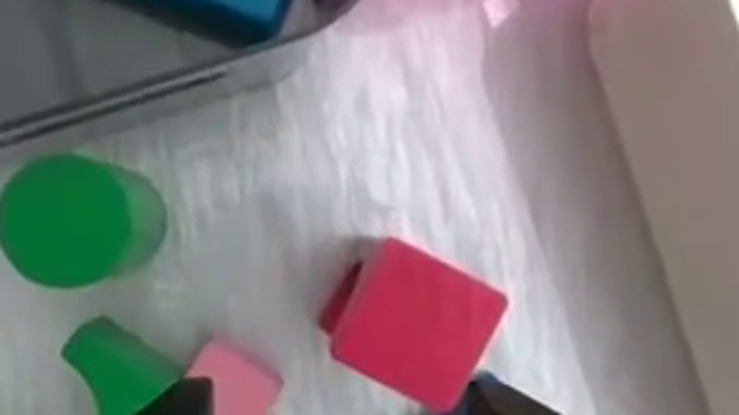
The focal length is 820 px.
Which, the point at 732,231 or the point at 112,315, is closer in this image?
the point at 732,231

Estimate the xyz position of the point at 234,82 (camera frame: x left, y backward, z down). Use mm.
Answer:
(37, -225, -34)

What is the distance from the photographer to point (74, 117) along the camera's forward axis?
0.22 meters

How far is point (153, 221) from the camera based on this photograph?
0.687 ft

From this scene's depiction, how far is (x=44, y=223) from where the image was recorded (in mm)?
172

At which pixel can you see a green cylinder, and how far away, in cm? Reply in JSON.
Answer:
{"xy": [77, 218], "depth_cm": 17.3}

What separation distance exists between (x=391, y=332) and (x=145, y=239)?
0.07 meters

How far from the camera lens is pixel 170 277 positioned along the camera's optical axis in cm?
23.6

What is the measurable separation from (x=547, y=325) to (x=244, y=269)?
90 mm

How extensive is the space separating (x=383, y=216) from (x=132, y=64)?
0.09 meters

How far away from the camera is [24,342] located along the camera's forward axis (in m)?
0.23

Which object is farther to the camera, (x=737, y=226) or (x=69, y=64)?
(x=69, y=64)

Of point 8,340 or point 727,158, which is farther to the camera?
point 8,340

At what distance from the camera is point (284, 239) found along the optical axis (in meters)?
0.24

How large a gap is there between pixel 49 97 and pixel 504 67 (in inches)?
5.21

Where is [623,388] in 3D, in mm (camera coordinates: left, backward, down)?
(-74, -249, 54)

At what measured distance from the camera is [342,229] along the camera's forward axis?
0.791 feet

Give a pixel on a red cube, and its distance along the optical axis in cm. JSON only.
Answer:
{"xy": [418, 320], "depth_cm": 18.1}

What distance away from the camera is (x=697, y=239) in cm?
22.0
